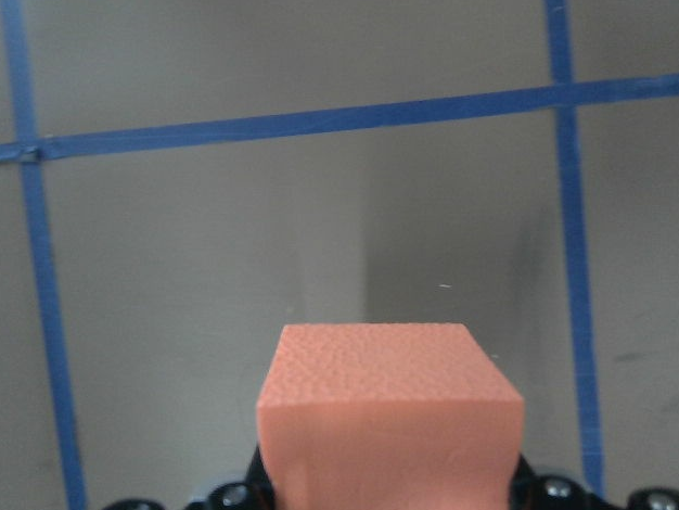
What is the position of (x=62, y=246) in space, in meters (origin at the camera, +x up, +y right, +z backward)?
(0.004, -0.128, -0.233)

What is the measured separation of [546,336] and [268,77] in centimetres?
17.1

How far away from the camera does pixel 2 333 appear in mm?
236

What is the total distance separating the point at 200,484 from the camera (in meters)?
0.237

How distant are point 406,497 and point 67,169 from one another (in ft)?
0.668

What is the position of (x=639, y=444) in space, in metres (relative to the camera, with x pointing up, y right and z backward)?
(-0.087, 0.138, -0.229)

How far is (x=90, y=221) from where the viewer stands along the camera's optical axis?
0.761 ft

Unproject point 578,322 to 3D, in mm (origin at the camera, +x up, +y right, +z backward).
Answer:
(-31, 108, -227)

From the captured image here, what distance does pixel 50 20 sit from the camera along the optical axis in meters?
0.226

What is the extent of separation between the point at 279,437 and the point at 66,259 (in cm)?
16.7

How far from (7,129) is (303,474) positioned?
0.214 meters

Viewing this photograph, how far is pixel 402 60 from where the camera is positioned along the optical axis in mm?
223

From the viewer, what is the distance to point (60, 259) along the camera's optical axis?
23.3 centimetres

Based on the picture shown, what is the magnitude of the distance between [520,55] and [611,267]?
4.03 inches

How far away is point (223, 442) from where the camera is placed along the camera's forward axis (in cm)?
23.6

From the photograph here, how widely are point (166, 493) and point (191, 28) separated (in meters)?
0.215

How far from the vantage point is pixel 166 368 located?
0.235m

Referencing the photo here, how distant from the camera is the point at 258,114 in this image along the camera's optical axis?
226 mm
